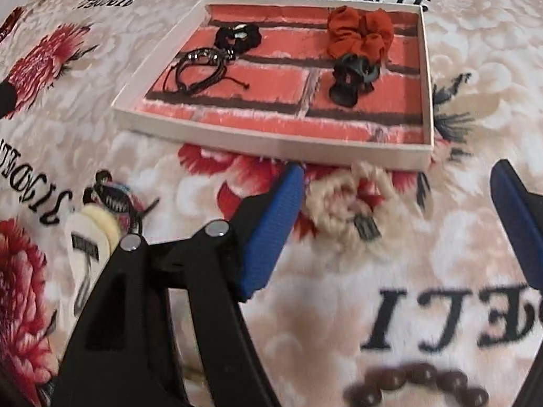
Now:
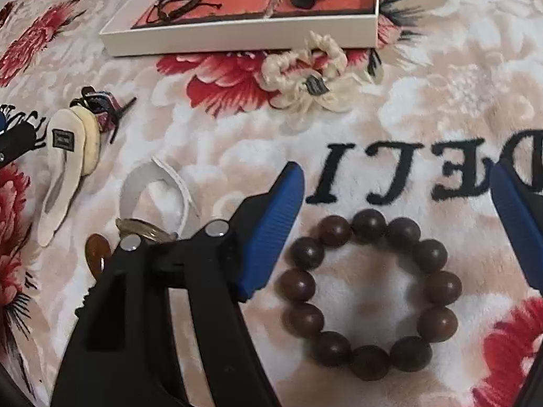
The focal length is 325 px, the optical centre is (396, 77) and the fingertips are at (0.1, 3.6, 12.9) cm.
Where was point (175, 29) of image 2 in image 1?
[203, 128]
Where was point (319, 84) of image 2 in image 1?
[370, 227]
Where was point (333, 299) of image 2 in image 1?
out of view
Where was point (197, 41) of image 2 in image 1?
[227, 143]
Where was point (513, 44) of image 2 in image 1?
out of view
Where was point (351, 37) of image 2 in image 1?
[402, 162]
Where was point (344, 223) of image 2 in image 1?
[400, 374]
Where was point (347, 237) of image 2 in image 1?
[402, 385]
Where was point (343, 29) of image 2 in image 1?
[393, 157]
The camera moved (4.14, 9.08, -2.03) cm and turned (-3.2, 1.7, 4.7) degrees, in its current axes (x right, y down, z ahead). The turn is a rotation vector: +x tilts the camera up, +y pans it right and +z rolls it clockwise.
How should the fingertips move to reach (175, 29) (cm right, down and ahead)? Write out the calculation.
In image 1: (203, 128)
Lens distortion: too large to triangulate
Depth by eye ≈ 25.9 cm
Right of the camera ≈ -21.4 cm
Down from the camera ≈ -4.6 cm
Offset = (right, down, depth) - fingertips = (-21.4, -4.6, 25.9) - (0.1, 3.6, 12.9) = (-21.5, -8.2, 13.0) cm
Between the fingers? no
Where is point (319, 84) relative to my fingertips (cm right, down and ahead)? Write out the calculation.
In image 1: (370, 227)
Lens distortion: too large to triangulate
Depth by eye ≈ 23.9 cm
Right of the camera ≈ -5.8 cm
Down from the camera ≈ 0.6 cm
Offset = (right, down, depth) - fingertips = (-5.8, 0.6, 23.9) - (0.1, 3.6, 12.9) = (-5.9, -3.0, 11.0) cm
Between the fingers? no
